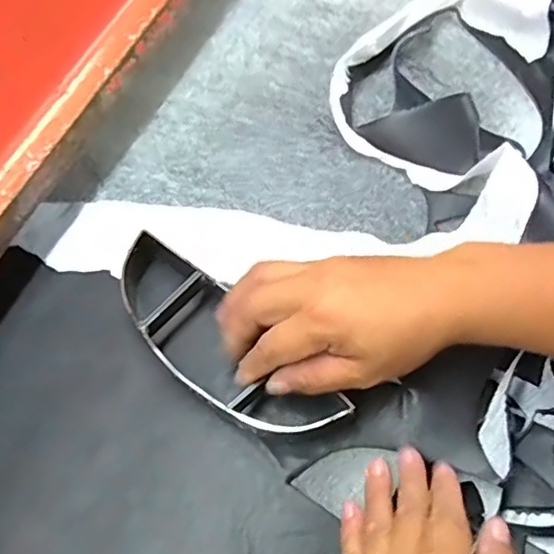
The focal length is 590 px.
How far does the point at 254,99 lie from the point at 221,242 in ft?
0.458

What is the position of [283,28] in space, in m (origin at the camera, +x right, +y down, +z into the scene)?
(0.007, -0.218, 0.549)

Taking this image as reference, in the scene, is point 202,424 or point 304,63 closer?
point 202,424

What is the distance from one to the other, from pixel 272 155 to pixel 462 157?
146 millimetres

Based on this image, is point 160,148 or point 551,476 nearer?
point 551,476

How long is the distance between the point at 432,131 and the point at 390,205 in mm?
70

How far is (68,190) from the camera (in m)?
0.477

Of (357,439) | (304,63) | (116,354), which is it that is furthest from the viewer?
(304,63)

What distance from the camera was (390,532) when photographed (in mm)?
310

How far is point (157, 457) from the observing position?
1.222ft

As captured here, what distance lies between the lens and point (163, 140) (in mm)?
494

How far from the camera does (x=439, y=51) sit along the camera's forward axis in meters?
0.522

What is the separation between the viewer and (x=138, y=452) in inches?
14.75

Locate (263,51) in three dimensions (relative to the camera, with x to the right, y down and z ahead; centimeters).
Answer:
(-1.1, -19.4, 53.7)

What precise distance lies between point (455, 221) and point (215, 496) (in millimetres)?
257

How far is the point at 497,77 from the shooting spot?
0.506 meters

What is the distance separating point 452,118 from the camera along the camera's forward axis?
1.537 ft

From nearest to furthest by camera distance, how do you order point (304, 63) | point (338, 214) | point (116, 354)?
point (116, 354) < point (338, 214) < point (304, 63)

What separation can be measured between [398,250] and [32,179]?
0.251 m

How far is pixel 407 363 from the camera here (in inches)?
12.51

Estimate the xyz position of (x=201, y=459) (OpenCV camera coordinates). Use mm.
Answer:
(-48, 117, 369)

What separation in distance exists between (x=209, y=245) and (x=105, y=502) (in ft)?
0.627

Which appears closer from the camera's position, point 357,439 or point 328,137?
point 357,439
